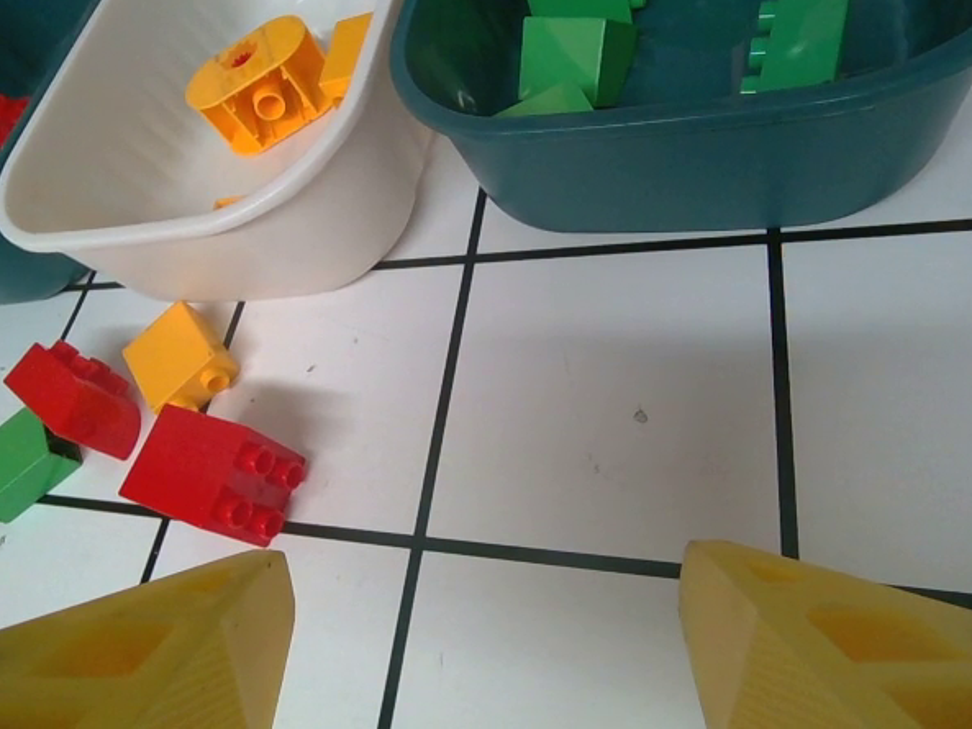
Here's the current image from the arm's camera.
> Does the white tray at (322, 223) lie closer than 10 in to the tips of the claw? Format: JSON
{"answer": true}
